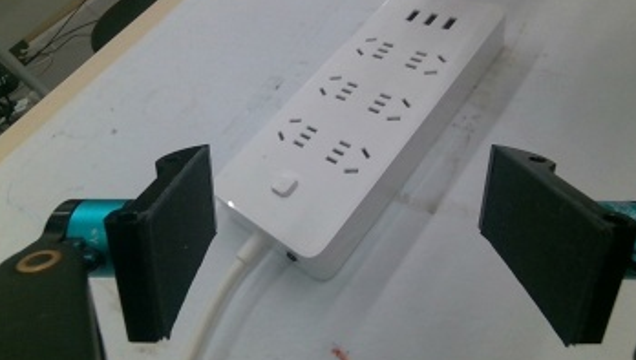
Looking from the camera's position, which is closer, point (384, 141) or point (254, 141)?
point (384, 141)

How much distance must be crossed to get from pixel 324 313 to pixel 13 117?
1.841m

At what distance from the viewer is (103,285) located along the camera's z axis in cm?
24.9

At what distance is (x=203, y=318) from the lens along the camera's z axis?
0.212 m

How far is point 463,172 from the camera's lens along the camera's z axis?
23.3 centimetres

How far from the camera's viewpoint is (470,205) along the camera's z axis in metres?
0.220

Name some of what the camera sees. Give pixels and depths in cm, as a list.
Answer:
- strip (362, 116): 23.8 cm

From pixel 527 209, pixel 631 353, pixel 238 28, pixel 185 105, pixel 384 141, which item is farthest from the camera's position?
pixel 238 28

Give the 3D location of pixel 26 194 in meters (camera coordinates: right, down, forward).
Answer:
(-0.239, 0.012, 0.320)

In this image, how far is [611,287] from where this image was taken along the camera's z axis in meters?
0.073

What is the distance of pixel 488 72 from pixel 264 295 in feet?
0.685

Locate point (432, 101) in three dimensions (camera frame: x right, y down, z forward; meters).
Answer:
(0.067, -0.046, 0.231)

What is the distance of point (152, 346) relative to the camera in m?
0.217

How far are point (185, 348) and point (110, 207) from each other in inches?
6.09

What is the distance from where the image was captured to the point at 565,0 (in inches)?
11.59

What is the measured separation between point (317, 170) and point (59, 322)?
0.175 metres

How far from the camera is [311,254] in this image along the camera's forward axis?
0.194 meters

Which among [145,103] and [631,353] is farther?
[145,103]
